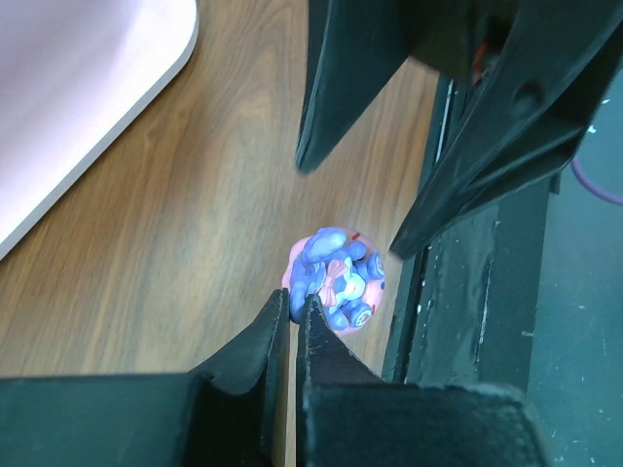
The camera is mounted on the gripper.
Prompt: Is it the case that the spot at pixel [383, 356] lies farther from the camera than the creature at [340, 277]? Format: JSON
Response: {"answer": true}

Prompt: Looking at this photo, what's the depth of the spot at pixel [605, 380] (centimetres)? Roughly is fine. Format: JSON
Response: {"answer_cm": 35}

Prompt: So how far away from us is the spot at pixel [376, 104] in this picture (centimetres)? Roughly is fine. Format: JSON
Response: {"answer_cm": 38}

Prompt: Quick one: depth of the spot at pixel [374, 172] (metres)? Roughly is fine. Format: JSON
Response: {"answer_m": 0.36}

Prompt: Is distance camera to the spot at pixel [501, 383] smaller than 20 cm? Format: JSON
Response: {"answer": false}

